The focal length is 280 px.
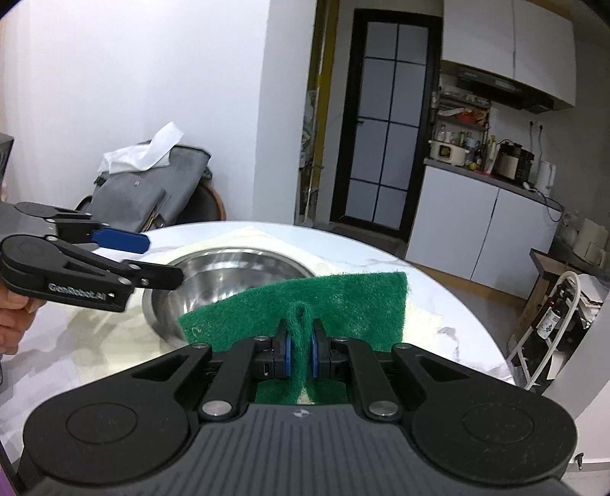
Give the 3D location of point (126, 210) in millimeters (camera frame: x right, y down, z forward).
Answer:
(-401, -113, 554)

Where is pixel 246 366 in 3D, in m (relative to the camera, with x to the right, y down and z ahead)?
(-0.016, 0.031, 0.077)

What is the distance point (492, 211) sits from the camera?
1.392 metres

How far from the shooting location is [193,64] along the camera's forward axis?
1.944 feet

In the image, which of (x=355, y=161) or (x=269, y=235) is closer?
(x=269, y=235)

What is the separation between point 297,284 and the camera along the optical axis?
14.8cm

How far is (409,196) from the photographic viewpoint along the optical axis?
210.6cm

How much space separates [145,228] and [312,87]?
1820 mm

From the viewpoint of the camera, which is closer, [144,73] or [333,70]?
[144,73]

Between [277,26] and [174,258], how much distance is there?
59.8 cm

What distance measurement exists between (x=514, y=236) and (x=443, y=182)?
569 millimetres

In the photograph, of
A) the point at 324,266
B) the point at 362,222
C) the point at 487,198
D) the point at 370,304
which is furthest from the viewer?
the point at 362,222

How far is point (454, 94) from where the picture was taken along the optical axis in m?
1.545

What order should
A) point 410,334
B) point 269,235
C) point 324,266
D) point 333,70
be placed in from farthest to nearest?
point 333,70, point 269,235, point 324,266, point 410,334

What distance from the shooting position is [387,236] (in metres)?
2.306

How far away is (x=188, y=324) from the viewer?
14.1cm

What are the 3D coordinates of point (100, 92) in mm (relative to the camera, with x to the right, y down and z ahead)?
(-586, -486, 562)

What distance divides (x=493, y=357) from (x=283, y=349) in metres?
0.270

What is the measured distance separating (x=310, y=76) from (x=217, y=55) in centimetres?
151.8

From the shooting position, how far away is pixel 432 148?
1.535 meters

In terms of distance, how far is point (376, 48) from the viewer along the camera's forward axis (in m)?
1.714

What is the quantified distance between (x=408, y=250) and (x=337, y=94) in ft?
4.357

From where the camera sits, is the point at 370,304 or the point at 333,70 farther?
the point at 333,70
